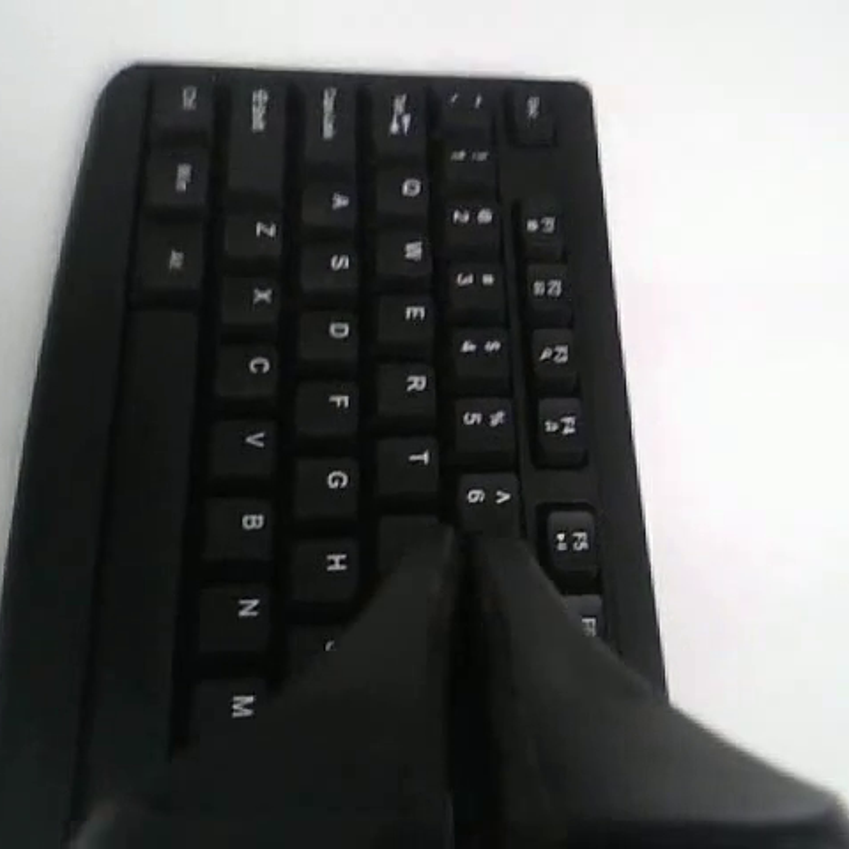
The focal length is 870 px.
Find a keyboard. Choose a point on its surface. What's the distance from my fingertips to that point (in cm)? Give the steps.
Where the fingertips would meet: pixel (464, 633), depth ≈ 12.0 cm
Keyboard: pixel (331, 344), depth ≈ 21.4 cm
Ahead = object depth - fingertip depth = 21.4 - 12.0 = 9.4 cm
Right of the fingertips ≈ -3.1 cm
Down from the fingertips ≈ -4.5 cm
Distance = sqrt(ahead^2 + right^2 + down^2) = sqrt(9.4^2 + (-3.1)^2 + (-4.5)^2) = 10.9 cm
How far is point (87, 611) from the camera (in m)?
0.187
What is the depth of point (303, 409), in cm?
20.7
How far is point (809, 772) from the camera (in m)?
0.214
